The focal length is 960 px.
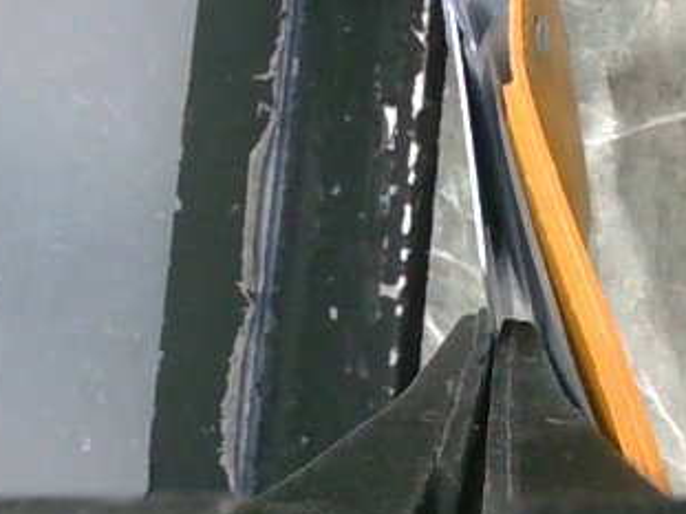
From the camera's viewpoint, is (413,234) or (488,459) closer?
(488,459)

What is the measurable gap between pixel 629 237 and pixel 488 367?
0.14m

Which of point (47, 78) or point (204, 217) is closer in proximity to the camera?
point (204, 217)

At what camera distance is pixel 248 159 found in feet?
1.17

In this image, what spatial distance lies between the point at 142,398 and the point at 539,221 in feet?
0.94

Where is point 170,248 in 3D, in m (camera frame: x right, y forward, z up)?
(-0.063, 0.383, 0.004)

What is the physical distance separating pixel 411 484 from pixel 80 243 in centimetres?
36.2

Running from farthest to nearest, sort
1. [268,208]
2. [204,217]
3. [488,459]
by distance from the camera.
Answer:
[204,217]
[268,208]
[488,459]

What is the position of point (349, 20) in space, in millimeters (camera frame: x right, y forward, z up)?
(3, 332, 81)

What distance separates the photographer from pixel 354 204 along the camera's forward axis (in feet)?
1.05

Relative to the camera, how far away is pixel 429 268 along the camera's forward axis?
29.5 cm

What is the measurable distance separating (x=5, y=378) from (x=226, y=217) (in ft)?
0.52

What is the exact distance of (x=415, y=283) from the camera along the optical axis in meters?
0.30

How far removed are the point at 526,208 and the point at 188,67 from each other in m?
0.28

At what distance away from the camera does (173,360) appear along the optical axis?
1.218ft

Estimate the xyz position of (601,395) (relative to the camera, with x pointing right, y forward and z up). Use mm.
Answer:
(30, 109, -16)

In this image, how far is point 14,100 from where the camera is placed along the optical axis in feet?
1.59

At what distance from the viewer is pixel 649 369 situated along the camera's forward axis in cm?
23.9

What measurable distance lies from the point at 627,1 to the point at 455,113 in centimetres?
6.5

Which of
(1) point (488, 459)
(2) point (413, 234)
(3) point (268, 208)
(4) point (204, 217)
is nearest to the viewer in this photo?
(1) point (488, 459)

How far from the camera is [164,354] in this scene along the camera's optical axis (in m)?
0.38

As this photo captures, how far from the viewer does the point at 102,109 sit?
1.407 feet
